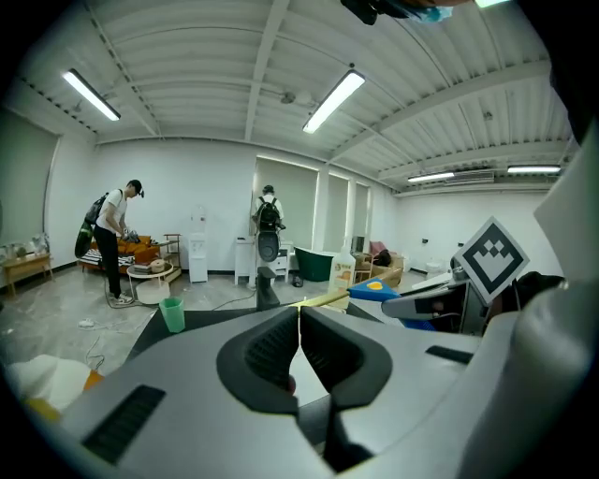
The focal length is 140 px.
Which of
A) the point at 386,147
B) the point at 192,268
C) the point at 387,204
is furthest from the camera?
the point at 387,204

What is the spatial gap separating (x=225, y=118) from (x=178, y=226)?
226.8cm

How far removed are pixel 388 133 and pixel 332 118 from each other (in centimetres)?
112.5

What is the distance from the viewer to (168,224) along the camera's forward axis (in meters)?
2.19

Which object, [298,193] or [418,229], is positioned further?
[418,229]

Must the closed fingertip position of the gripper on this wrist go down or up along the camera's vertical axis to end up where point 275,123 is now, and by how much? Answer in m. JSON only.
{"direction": "up", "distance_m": 2.221}

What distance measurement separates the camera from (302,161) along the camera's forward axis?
3272mm

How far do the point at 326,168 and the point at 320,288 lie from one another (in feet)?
9.88

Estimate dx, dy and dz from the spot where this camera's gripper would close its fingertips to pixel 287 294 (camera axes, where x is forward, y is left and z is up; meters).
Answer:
(2.200, 0.213, -0.913)

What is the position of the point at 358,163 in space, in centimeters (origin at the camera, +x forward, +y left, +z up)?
(357.9, -168.0, 212.8)

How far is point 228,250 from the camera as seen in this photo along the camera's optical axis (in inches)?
108.30

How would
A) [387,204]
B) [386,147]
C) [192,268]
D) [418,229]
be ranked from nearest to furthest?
[192,268]
[386,147]
[418,229]
[387,204]

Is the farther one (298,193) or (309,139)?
(298,193)

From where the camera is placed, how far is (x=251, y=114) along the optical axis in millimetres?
1787

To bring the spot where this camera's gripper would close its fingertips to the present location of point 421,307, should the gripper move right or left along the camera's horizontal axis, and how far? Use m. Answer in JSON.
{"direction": "right", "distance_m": 0.135}

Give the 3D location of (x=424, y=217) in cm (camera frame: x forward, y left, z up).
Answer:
(374.0, -409.6, 67.0)

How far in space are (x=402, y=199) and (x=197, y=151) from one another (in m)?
6.27

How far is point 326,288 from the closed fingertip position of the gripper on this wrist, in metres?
2.79

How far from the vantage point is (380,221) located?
4423 millimetres

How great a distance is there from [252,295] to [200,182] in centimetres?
238.0

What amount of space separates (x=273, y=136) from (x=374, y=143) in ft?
7.21

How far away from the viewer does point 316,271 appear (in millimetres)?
2979

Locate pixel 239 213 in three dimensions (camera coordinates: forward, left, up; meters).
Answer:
(2.785, 1.263, 0.502)

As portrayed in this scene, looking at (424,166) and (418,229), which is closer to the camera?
(424,166)

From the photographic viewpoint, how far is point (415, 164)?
2.84 m

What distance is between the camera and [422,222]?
12.483 ft

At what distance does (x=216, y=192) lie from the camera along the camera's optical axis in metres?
2.54
